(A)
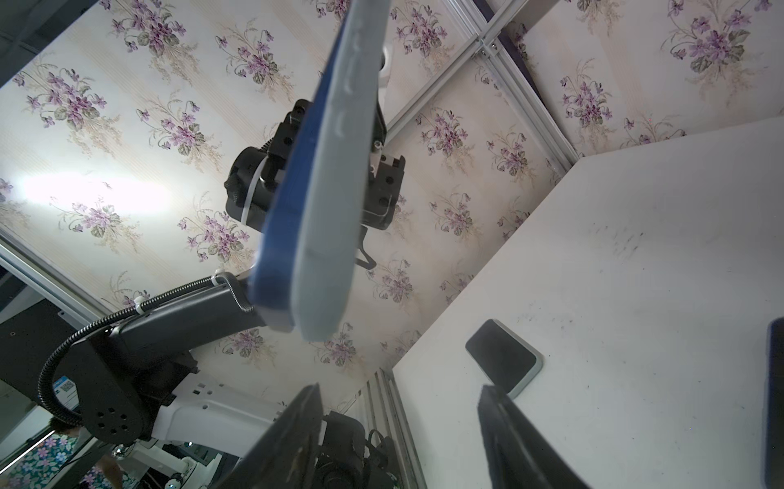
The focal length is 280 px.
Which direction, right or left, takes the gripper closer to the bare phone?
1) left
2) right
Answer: 2) right
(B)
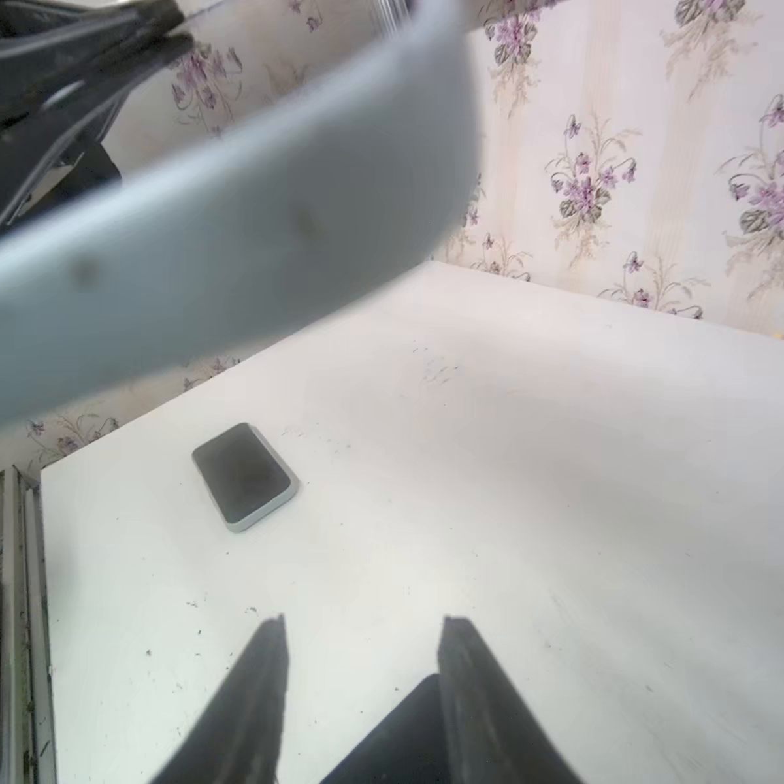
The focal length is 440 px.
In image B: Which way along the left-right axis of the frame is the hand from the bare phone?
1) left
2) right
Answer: 2) right
